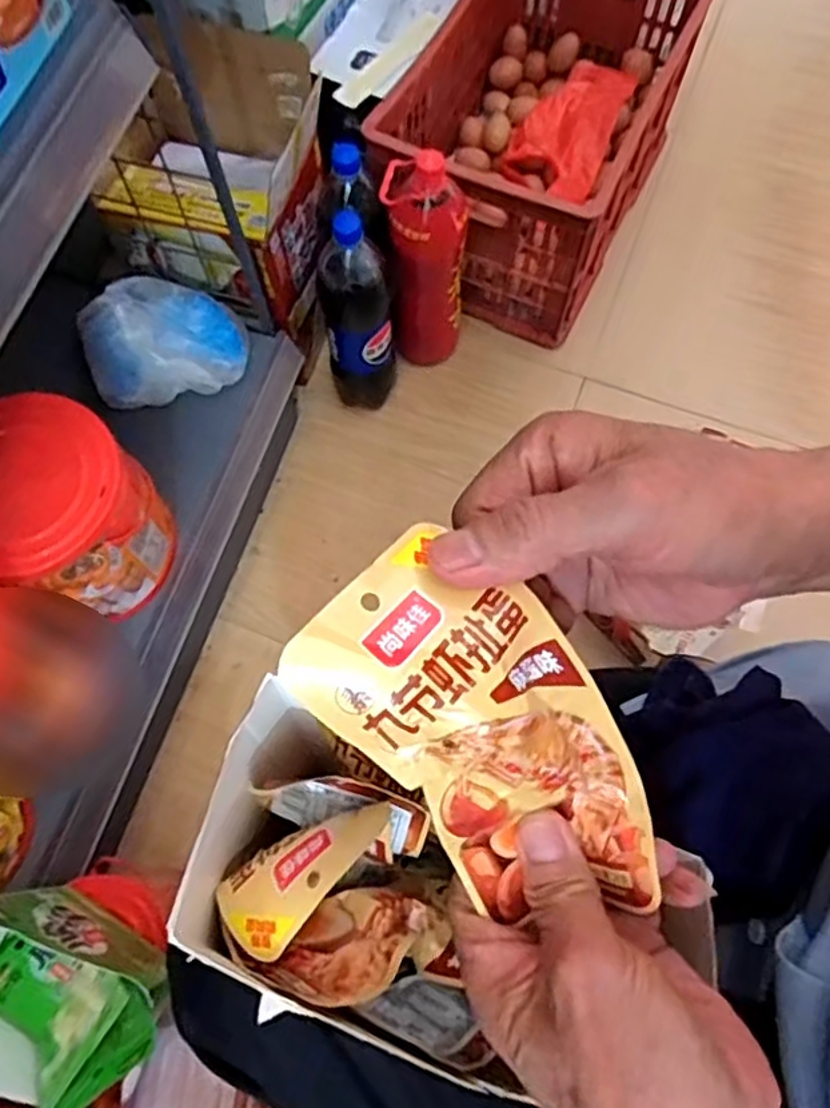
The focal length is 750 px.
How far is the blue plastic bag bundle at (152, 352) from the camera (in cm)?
81.5
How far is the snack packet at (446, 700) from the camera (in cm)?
23.9
